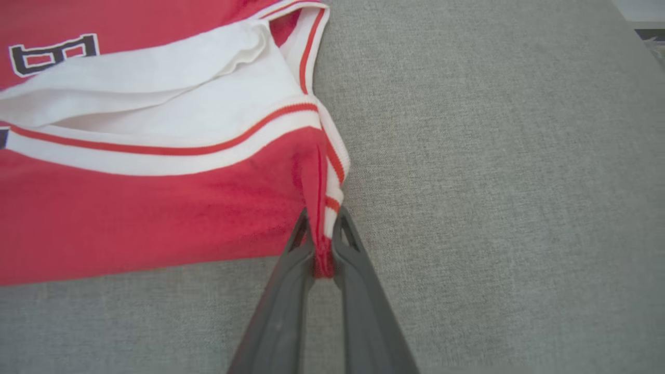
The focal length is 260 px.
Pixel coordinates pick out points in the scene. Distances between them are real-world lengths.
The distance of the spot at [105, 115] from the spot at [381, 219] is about 15.6 centimetres.
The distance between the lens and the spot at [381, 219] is 12.9 centimetres.
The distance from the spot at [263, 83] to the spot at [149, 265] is 10.6 centimetres.
